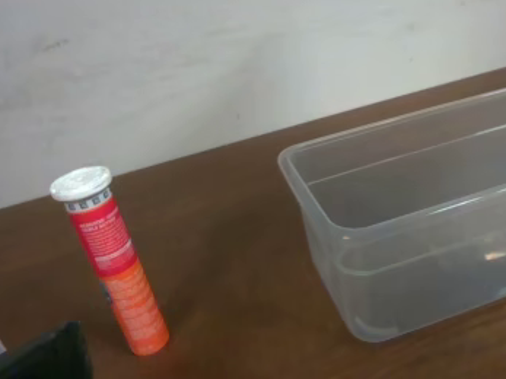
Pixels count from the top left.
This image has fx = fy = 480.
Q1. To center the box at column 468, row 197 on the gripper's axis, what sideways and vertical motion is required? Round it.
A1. Right 0.09 metres, down 0.06 metres

